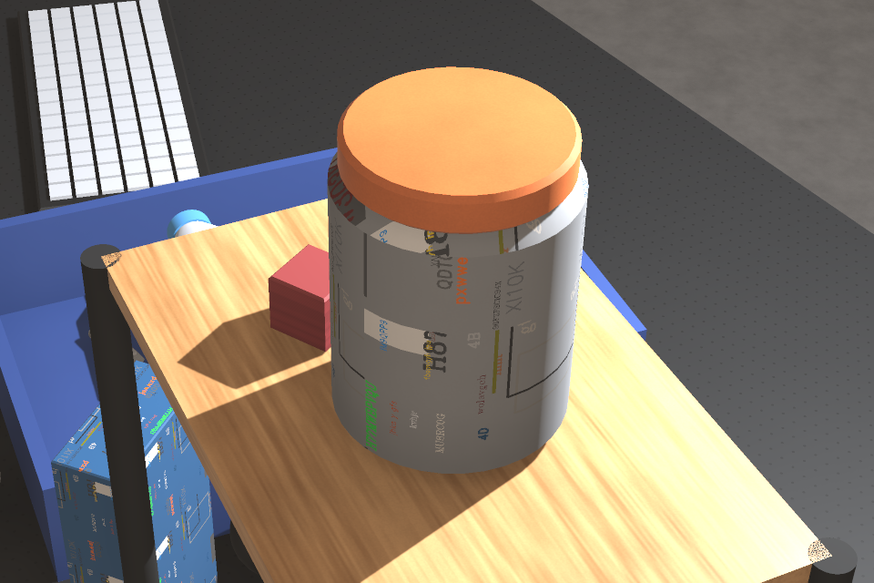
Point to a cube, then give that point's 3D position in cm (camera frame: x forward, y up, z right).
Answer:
[302,298], at (65.2, -0.3, -5.1)

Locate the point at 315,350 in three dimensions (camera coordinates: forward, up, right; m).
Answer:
(0.664, -0.023, -0.047)

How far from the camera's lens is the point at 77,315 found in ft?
3.890

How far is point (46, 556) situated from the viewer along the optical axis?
1016 mm

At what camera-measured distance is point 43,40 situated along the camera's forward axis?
144.5 cm

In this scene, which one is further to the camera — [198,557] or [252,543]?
[198,557]

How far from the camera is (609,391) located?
64.9cm

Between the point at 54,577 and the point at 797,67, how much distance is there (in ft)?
7.406

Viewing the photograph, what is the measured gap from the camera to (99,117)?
1354mm

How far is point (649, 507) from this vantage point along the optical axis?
1.974 ft

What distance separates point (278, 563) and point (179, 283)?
158mm

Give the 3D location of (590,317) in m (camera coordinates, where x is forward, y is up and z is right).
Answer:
(0.683, -0.010, 0.061)

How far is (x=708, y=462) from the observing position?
62.0cm

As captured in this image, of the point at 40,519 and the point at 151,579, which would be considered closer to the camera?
the point at 151,579

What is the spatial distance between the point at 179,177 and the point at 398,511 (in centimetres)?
73.7

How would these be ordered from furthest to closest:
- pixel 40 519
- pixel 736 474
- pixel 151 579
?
pixel 40 519 > pixel 151 579 > pixel 736 474

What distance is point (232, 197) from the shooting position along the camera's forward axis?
1.203 m

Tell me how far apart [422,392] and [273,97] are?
86.5 centimetres
